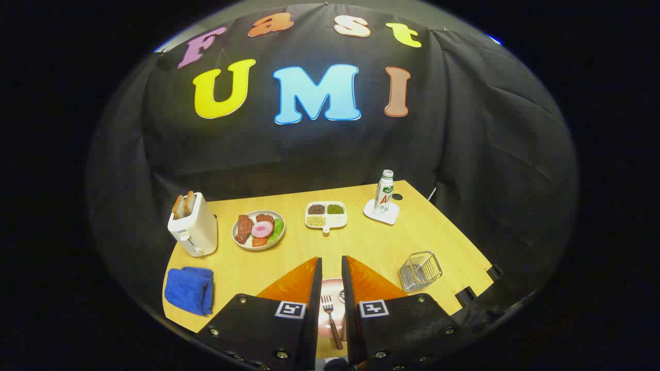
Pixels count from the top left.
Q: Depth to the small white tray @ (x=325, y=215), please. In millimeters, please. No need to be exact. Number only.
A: 631
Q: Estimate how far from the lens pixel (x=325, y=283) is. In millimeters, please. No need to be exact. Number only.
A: 359
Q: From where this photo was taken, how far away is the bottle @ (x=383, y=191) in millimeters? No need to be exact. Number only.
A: 602
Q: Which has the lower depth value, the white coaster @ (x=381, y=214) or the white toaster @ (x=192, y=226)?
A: white toaster
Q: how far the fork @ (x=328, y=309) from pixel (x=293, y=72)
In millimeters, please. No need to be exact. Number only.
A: 876
